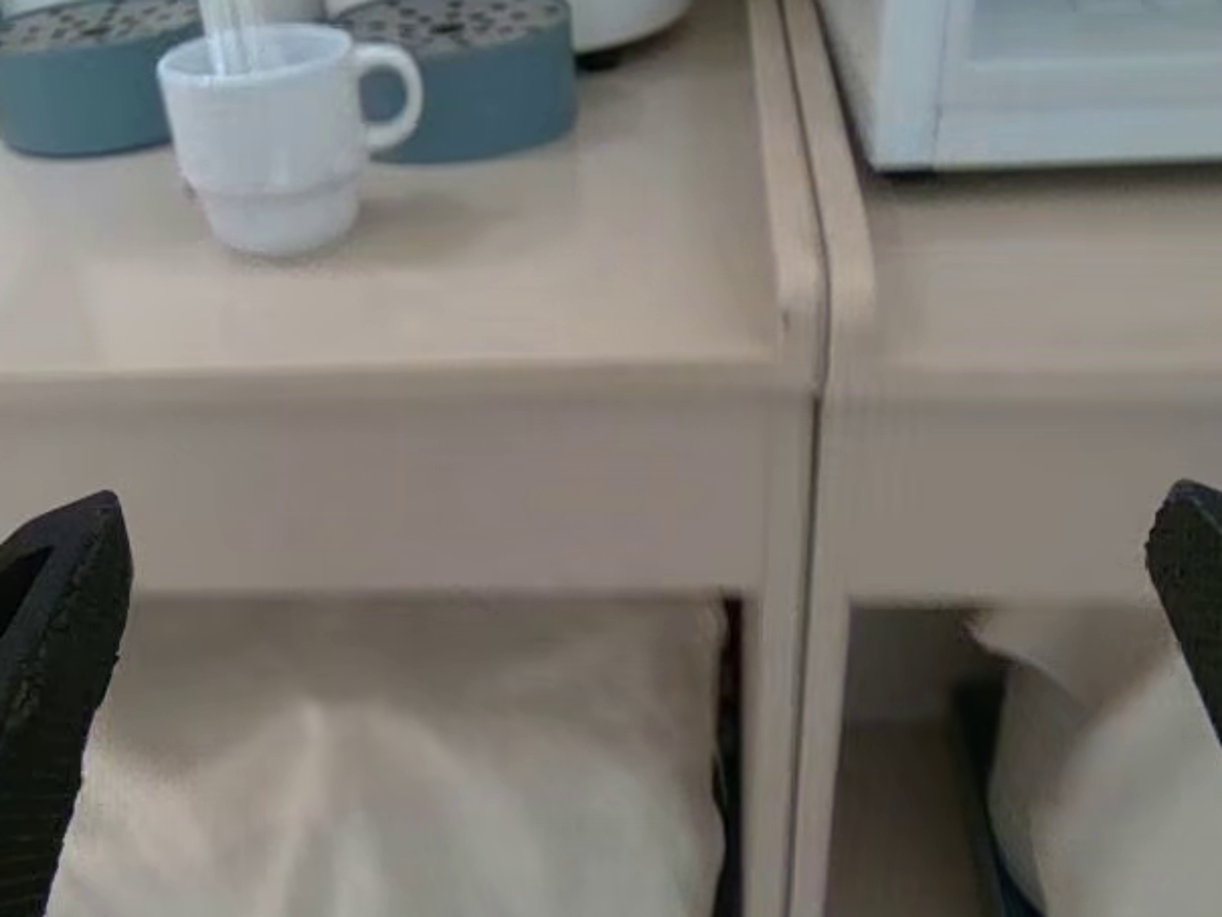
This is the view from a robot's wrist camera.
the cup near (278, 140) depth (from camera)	19.6 inches.
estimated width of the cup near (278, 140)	3.9 inches.
